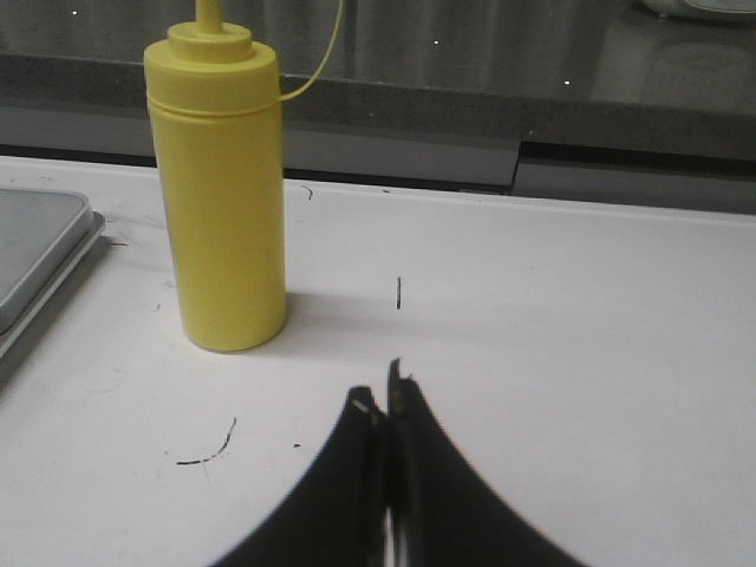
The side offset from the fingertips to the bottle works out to 78 mm left.
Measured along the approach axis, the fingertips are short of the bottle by 179 mm.
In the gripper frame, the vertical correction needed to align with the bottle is 5 mm up.
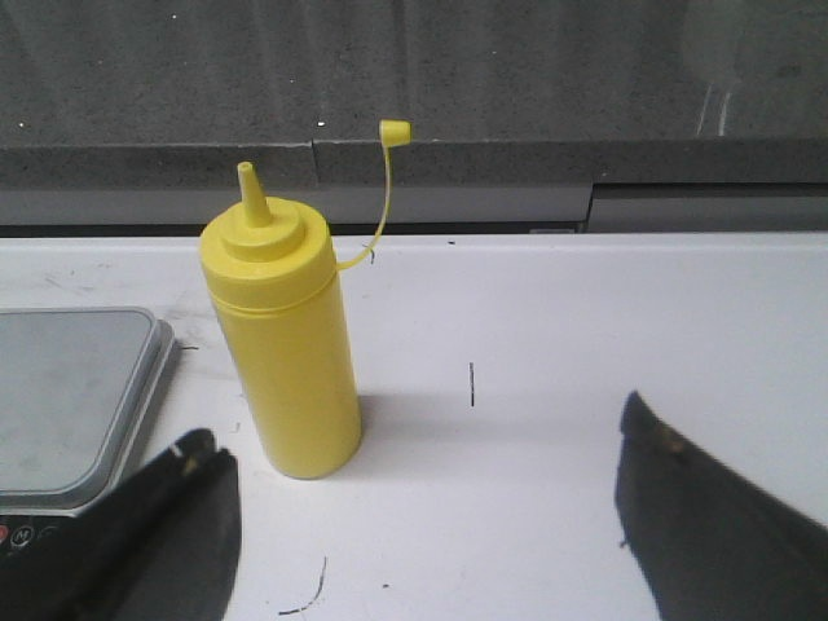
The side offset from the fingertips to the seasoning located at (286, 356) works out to 64 mm left.
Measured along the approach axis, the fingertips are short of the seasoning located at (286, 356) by 182 mm.
